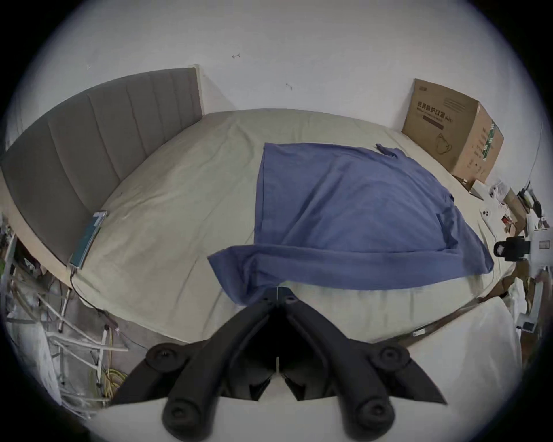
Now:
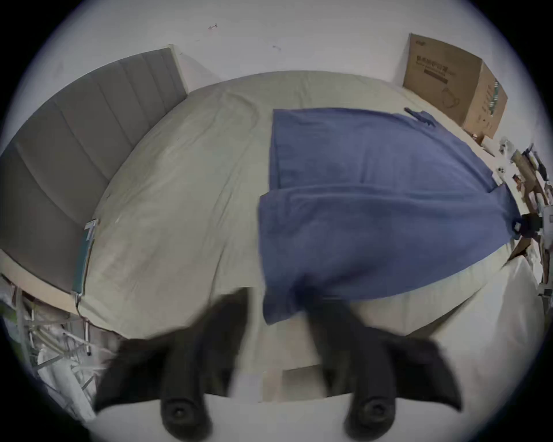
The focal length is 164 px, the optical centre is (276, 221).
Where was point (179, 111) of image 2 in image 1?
[192, 133]
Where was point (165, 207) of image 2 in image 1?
[165, 216]
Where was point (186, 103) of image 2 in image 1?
[200, 126]
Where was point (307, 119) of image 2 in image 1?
[292, 163]
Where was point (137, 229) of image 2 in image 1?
[141, 228]
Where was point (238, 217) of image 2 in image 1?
[217, 234]
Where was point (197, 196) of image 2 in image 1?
[191, 213]
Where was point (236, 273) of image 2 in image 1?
[206, 272]
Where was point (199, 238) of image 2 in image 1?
[186, 244]
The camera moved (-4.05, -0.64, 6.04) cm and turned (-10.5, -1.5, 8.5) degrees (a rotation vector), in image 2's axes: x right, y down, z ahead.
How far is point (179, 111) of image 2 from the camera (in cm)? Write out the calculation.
In image 1: (192, 133)
Lens distortion: too large to triangulate
Estimated depth ~ 47.3 cm
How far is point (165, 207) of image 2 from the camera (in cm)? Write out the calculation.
In image 1: (165, 216)
Lens distortion: too large to triangulate
Estimated depth ~ 20.0 cm
